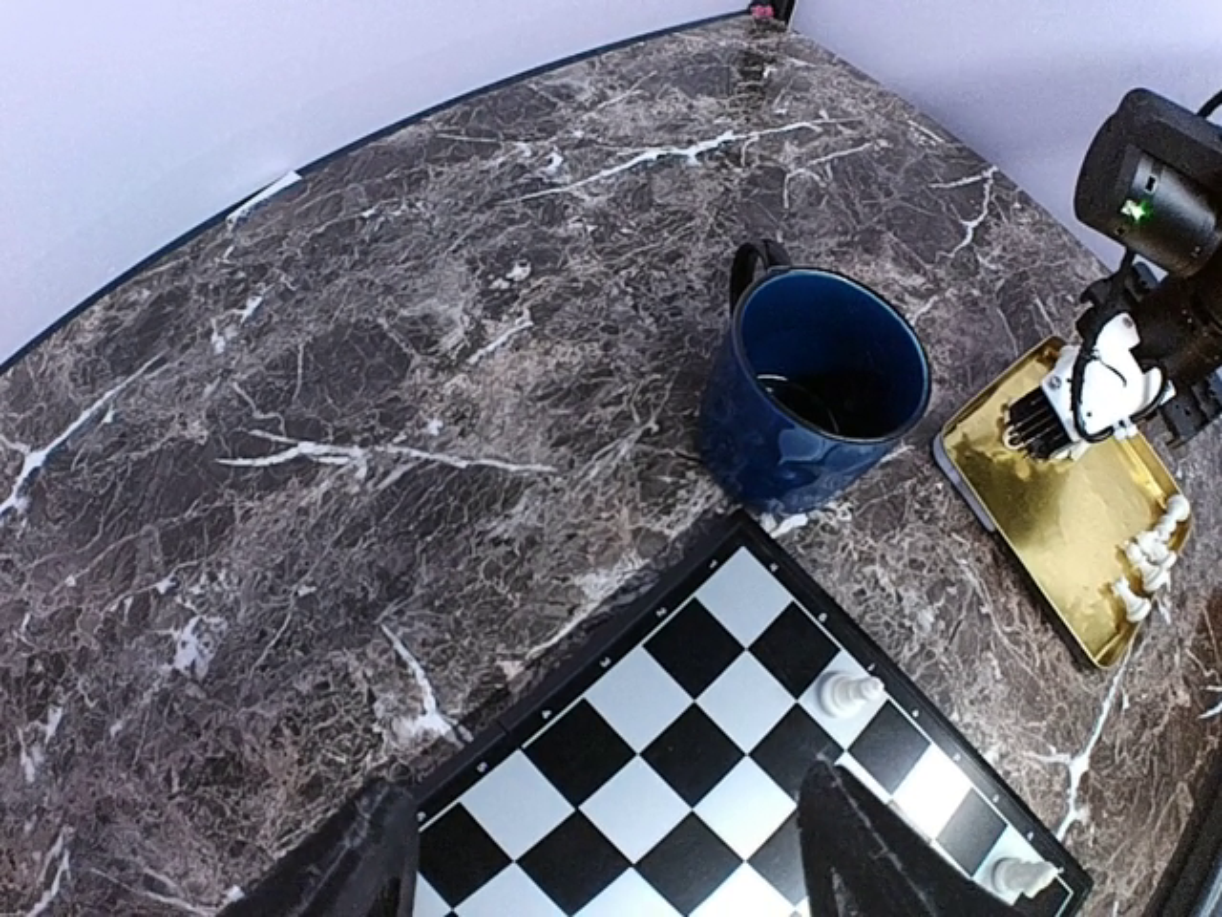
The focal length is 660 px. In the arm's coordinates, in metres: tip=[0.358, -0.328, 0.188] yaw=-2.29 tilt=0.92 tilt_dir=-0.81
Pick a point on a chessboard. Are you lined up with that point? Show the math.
Chessboard: at (634, 788)
Going straight down, the gripper lands at: (560, 795)
Error right in the picture ~ 0.029 m
Error up in the picture ~ 0.003 m
Picture right, in the arm's axes = (cos(yaw), sin(yaw)) = (cos(-2.29), sin(-2.29)) = (-0.659, -0.752)
Picture up, in the arm's axes = (-sin(yaw), cos(yaw)) = (0.752, -0.659)
Move = error right * picture right + error up * picture up = 0.029 * (-0.659, -0.752) + 0.003 * (0.752, -0.659) = (-0.017, -0.024) m
Goal = tip + move = (0.358, -0.328) + (-0.017, -0.024) = (0.341, -0.352) m
Length of the move = sqrt((-0.017)**2 + (-0.024)**2) = 0.029 m
Lined up (within 0.02 m)? 0.029 >= 0.02, so no
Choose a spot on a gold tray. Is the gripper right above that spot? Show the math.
Gold tray: at (1066, 516)
Going straight down, the gripper lands at: (560, 795)
Error right in the picture ~ 0.302 m
Error up in the picture ~ 0.126 m
Picture right, in the arm's axes = (cos(yaw), sin(yaw)) = (cos(-2.29), sin(-2.29)) = (-0.659, -0.752)
Picture up, in the arm's axes = (-sin(yaw), cos(yaw)) = (0.752, -0.659)
Move = error right * picture right + error up * picture up = 0.302 * (-0.659, -0.752) + 0.126 * (0.752, -0.659) = (-0.104, -0.310) m
Goal = tip + move = (0.358, -0.328) + (-0.104, -0.310) = (0.254, -0.638) m
Length of the move = sqrt((-0.104)**2 + (-0.310)**2) = 0.327 m
Lined up (within 0.02 m)? 0.327 >= 0.02, so no
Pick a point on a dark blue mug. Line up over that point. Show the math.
Dark blue mug: at (821, 371)
Going straight down, the gripper lands at: (560, 795)
Error right in the picture ~ 0.128 m
Error up in the picture ~ 0.193 m
Picture right, in the arm's axes = (cos(yaw), sin(yaw)) = (cos(-2.29), sin(-2.29)) = (-0.659, -0.752)
Picture up, in the arm's axes = (-sin(yaw), cos(yaw)) = (0.752, -0.659)
Move = error right * picture right + error up * picture up = 0.128 * (-0.659, -0.752) + 0.193 * (0.752, -0.659) = (0.061, -0.223) m
Goal = tip + move = (0.358, -0.328) + (0.061, -0.223) = (0.419, -0.551) m
Length of the move = sqrt(0.061**2 + (-0.223)**2) = 0.231 m
Lined up before the move (within 0.02 m)? 0.231 >= 0.02, so no
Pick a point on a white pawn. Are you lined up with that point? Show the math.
White pawn: at (842, 692)
Going straight down, the gripper lands at: (560, 795)
Error right in the picture ~ 0.117 m
Error up in the picture ~ 0.037 m
Picture right, in the arm's axes = (cos(yaw), sin(yaw)) = (cos(-2.29), sin(-2.29)) = (-0.659, -0.752)
Picture up, in the arm's axes = (-sin(yaw), cos(yaw)) = (0.752, -0.659)
Move = error right * picture right + error up * picture up = 0.117 * (-0.659, -0.752) + 0.037 * (0.752, -0.659) = (-0.049, -0.112) m
Goal = tip + move = (0.358, -0.328) + (-0.049, -0.112) = (0.309, -0.440) m
Length of the move = sqrt((-0.049)**2 + (-0.112)**2) = 0.122 m
Lined up (within 0.02 m)? 0.122 >= 0.02, so no
